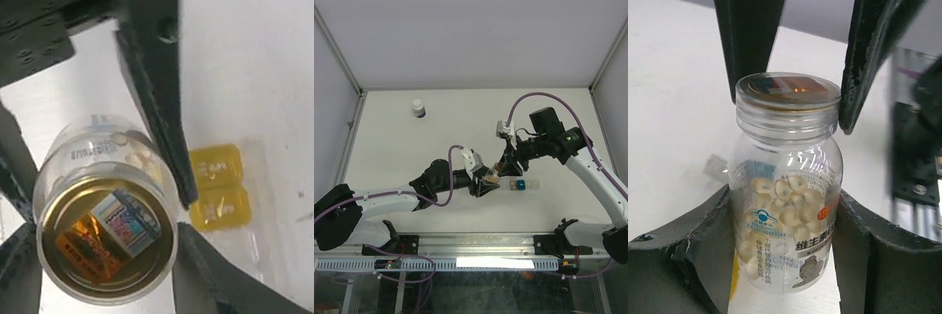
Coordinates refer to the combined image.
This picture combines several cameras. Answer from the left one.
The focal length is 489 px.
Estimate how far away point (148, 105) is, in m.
0.171
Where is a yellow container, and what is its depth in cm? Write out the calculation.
Location: (218, 194)
Opposite edges: (211, 147), (222, 229)
Apparent size = √((222 − 211)² + (229 − 147)²) = 83 px
Real size ≈ 5.8 cm
Depth = focal length × real size / apparent size = 489 × 5.8 / 83 = 34.2 cm
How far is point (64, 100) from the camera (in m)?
0.396
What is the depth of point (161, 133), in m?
0.177
